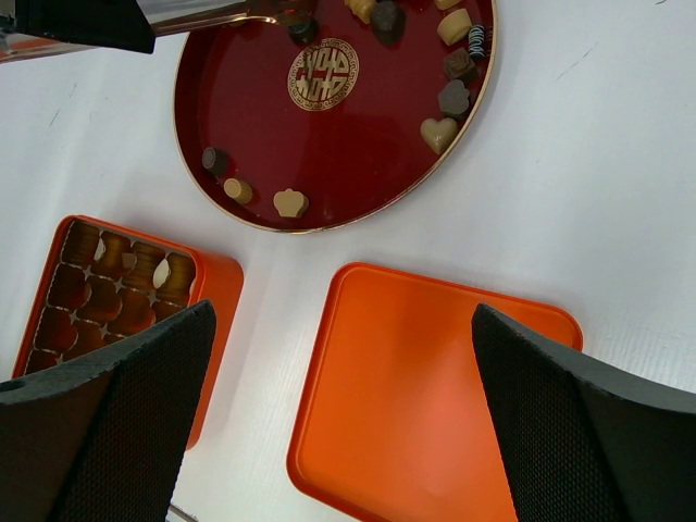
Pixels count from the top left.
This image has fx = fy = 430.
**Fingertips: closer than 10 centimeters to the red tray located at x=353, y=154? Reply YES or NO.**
NO.

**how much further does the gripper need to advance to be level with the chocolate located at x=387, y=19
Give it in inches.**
11.7 inches.

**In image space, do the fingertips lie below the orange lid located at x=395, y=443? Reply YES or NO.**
NO.

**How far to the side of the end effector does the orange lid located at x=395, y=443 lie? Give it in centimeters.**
3.7 centimeters to the right.

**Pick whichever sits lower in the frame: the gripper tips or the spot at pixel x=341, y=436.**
The spot at pixel x=341, y=436.

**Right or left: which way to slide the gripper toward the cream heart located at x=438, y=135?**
Right.

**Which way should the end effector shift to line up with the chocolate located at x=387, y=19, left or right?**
Right.

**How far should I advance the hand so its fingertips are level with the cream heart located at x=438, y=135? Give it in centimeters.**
19.9 centimeters.

